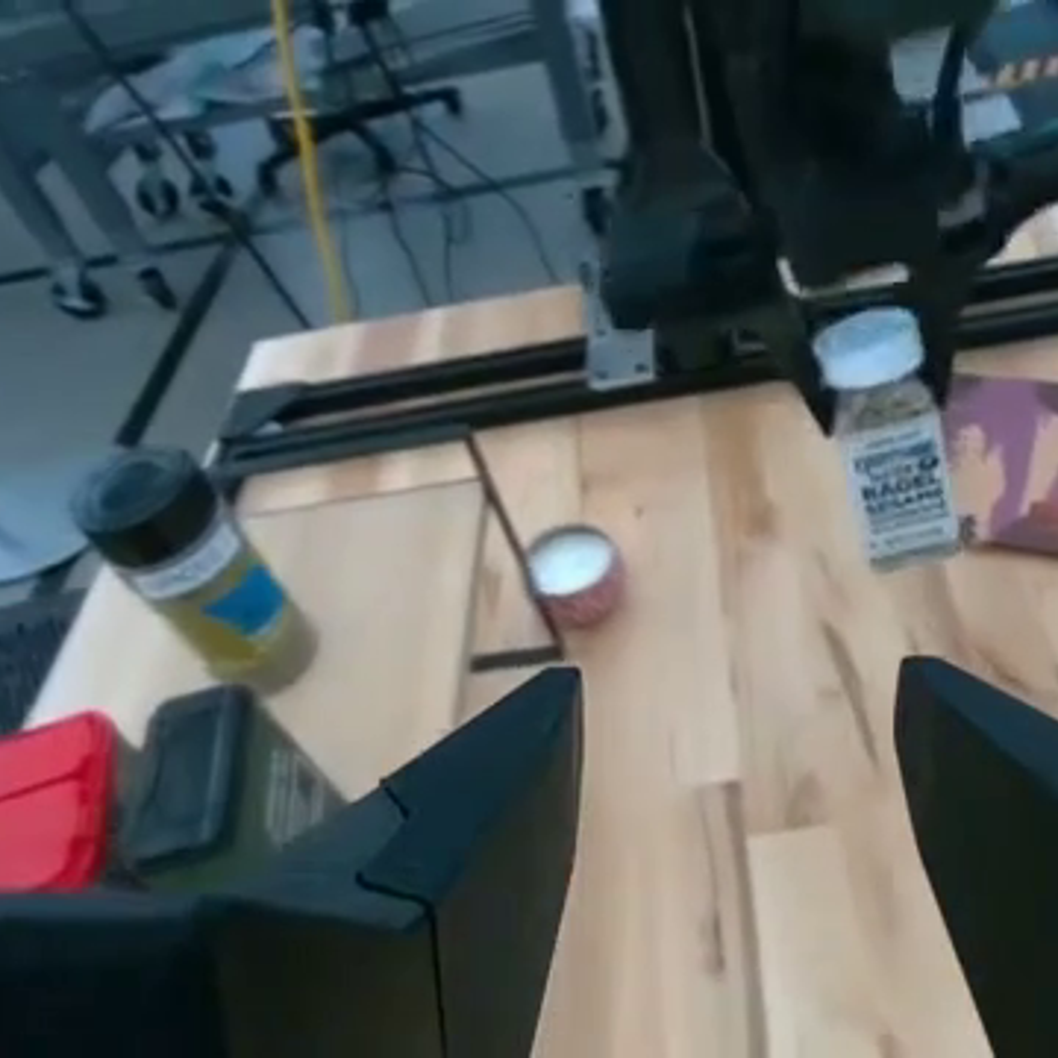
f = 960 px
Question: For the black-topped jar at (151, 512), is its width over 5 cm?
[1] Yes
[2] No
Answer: 2

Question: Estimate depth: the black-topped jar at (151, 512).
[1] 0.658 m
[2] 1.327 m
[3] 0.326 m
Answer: 3

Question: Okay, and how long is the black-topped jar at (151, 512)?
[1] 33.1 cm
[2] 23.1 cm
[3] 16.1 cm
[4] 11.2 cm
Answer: 4

